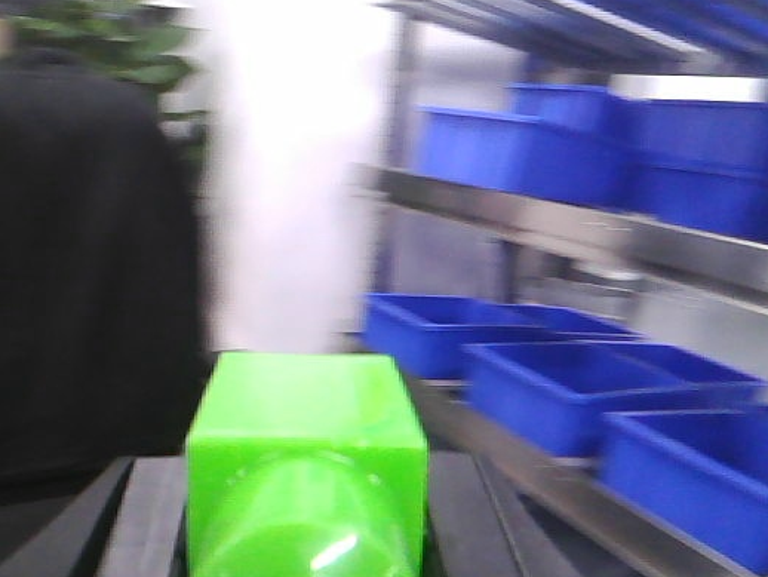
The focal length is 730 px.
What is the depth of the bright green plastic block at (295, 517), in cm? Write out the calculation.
Real size ≈ 3.0 cm
Endpoints: (186, 517), (427, 519)
Apparent size = √((427 - 186)² + (519 - 517)²) = 241 px
Distance from the camera = focal length · real size / apparent size = 730 · 3.0 / 241 = 9.1 cm
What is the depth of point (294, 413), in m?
0.095
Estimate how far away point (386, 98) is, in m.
2.405
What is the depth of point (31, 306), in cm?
112.2
